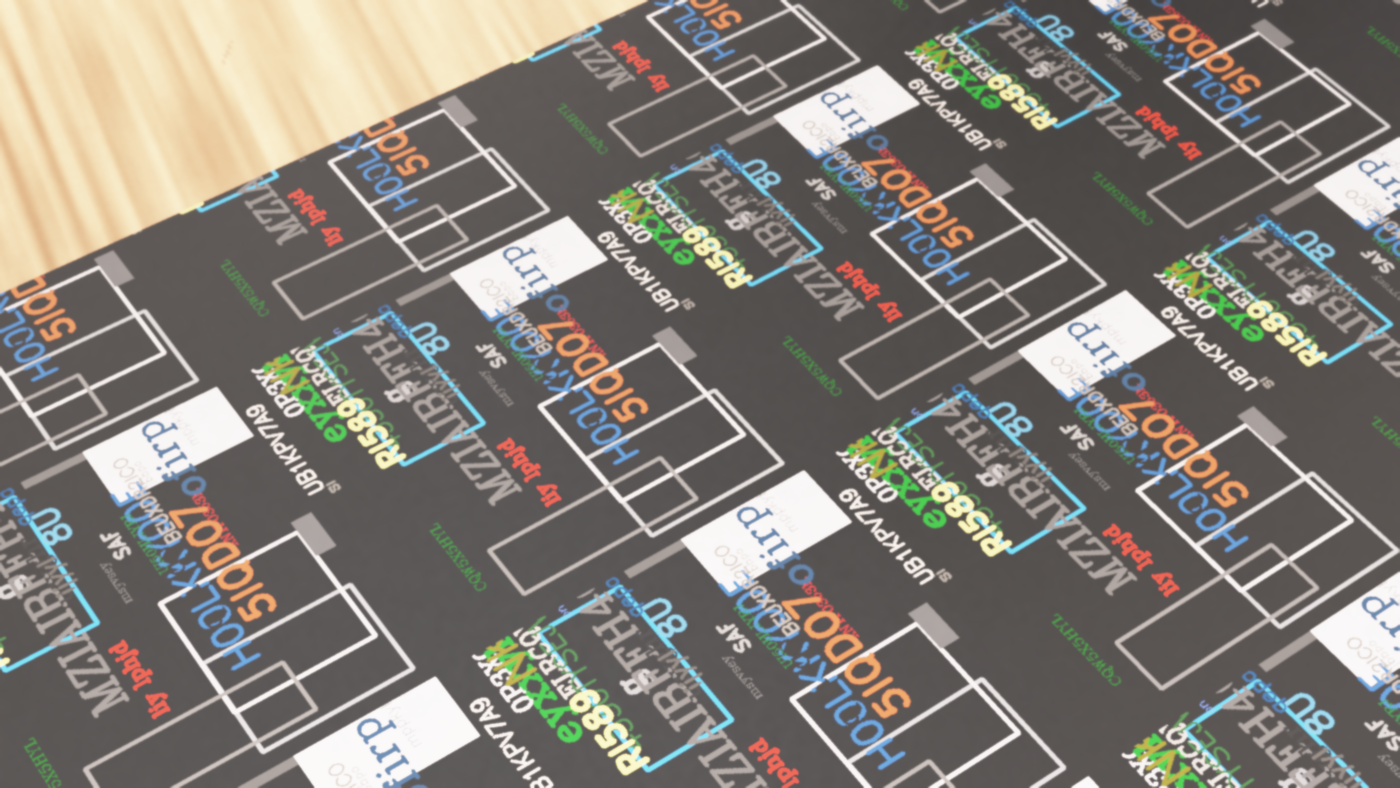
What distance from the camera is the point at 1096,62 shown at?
1.176 ft

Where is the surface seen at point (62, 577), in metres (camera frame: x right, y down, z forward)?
(-0.078, 0.022, 0.296)

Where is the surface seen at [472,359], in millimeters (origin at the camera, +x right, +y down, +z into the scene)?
(-30, -5, 319)

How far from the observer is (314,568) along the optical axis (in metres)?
0.297

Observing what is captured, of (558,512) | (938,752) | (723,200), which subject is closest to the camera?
(938,752)

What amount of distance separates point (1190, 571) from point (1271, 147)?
0.257ft

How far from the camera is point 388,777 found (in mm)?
278

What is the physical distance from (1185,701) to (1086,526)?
0.090 feet

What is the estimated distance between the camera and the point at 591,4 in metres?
0.387

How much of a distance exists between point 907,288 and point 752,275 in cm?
2.1

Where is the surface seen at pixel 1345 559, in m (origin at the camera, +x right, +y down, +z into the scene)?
(0.080, 0.021, 0.300)

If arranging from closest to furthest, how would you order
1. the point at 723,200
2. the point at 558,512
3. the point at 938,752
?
the point at 938,752, the point at 558,512, the point at 723,200

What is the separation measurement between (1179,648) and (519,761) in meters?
0.080

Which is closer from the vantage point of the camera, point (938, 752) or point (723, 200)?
point (938, 752)

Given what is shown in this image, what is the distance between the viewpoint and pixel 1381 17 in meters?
0.366

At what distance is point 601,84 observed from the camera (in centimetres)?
35.4

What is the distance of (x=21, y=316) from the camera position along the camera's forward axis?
0.323m

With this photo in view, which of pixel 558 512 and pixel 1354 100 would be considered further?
pixel 1354 100

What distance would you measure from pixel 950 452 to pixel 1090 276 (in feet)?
0.124

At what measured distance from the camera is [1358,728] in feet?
0.933

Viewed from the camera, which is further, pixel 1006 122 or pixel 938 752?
pixel 1006 122

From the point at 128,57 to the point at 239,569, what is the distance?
114mm

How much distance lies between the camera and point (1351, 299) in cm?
32.8
